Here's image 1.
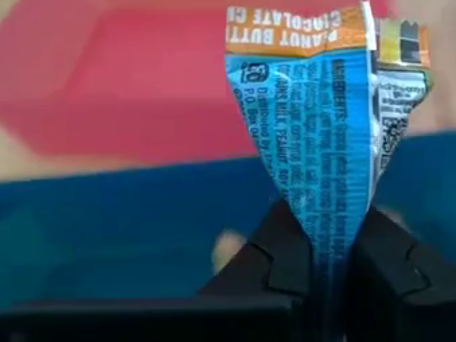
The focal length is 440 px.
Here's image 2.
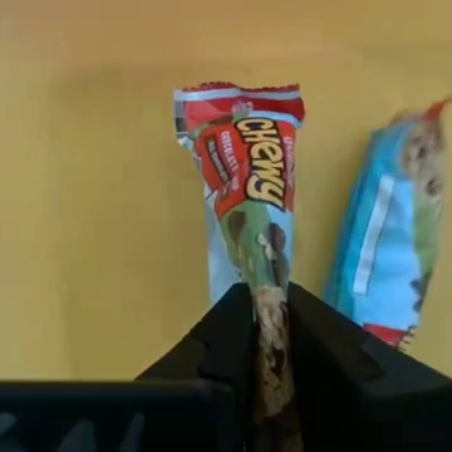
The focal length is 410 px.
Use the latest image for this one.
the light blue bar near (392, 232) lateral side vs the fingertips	Right.
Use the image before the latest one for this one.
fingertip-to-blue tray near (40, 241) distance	180 mm.
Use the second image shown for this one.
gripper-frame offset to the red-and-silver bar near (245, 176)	Left: 5 mm; up: 32 mm; forward: 5 mm.
